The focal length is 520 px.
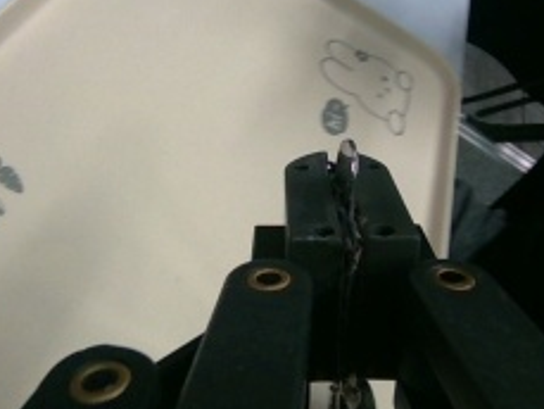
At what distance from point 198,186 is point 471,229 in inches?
10.81

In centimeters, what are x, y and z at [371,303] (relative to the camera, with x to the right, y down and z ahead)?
(1.6, 1.6, 8.4)

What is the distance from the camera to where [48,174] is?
23.1 centimetres

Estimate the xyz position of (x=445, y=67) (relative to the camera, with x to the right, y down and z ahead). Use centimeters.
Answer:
(13.6, -10.7, 39.7)

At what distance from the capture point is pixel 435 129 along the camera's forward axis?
369mm

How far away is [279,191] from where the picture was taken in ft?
0.929

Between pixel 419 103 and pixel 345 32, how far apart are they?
76 mm

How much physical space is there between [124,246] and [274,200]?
3.32 inches

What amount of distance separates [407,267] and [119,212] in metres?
0.180

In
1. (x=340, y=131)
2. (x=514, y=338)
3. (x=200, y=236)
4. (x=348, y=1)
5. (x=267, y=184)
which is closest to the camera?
(x=514, y=338)

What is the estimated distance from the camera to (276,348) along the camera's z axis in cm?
6.1

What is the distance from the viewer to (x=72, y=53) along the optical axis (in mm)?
266

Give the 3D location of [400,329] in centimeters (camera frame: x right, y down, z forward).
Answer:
(2.0, 2.0, 8.2)

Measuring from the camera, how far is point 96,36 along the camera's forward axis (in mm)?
277

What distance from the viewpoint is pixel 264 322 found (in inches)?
2.58

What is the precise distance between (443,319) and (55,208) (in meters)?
0.198

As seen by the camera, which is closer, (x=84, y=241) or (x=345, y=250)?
(x=345, y=250)

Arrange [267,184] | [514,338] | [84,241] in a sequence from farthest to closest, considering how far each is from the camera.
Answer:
[267,184]
[84,241]
[514,338]

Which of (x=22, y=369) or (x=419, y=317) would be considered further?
(x=22, y=369)

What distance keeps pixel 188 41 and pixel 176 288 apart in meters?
0.154

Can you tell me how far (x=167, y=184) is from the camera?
0.836 feet

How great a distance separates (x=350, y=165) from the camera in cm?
9.9
